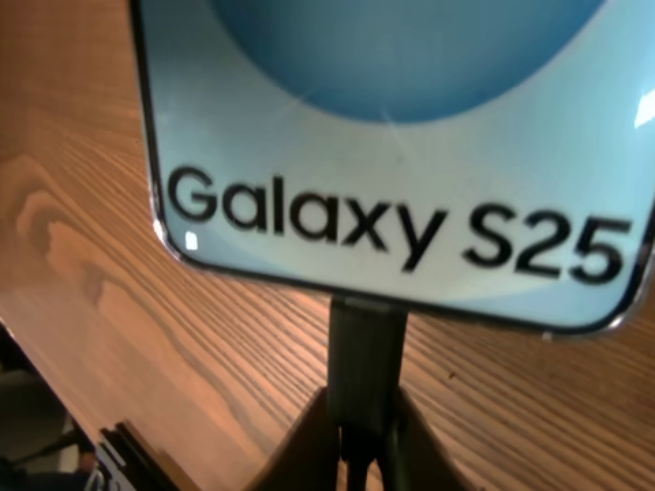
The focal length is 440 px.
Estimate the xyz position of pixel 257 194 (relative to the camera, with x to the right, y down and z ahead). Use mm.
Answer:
(-10, -7, 65)

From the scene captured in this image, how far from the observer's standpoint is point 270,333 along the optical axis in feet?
0.912

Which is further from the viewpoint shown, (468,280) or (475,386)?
(475,386)

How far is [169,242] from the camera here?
7.4 cm

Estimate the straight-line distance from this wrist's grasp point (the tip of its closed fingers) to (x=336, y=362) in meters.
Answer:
0.023

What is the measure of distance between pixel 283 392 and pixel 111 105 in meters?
0.284

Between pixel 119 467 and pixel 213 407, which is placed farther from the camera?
pixel 119 467

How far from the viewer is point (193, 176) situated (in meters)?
0.068

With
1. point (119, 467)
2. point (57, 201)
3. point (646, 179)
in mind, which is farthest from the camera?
point (57, 201)

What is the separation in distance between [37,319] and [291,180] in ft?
1.885

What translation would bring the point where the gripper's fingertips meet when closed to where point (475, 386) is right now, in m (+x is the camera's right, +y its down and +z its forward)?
(0.059, 0.029, 0.098)

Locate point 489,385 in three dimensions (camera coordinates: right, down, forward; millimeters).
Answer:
(71, 62, 189)

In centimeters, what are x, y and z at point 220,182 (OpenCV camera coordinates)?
(-1.6, -0.9, 6.6)

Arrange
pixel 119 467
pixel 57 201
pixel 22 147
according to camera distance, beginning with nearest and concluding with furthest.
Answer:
1. pixel 119 467
2. pixel 57 201
3. pixel 22 147

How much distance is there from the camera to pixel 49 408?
6.673ft

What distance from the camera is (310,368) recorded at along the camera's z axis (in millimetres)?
258

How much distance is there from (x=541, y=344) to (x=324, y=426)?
0.441ft

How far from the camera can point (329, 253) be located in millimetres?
65

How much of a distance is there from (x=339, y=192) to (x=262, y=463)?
277 mm

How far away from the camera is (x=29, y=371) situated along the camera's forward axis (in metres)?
1.967

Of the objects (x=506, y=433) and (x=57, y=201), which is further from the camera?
(x=57, y=201)

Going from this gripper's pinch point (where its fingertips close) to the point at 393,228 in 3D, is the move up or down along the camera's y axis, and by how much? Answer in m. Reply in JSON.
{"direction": "up", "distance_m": 0.037}

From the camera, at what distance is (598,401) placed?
16.1cm

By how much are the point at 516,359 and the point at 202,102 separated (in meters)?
0.167

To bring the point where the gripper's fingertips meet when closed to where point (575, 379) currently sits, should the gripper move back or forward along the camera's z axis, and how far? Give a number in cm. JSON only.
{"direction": "forward", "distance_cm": 7.2}

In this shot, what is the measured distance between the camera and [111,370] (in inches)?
16.53

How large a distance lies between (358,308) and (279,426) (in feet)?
0.760
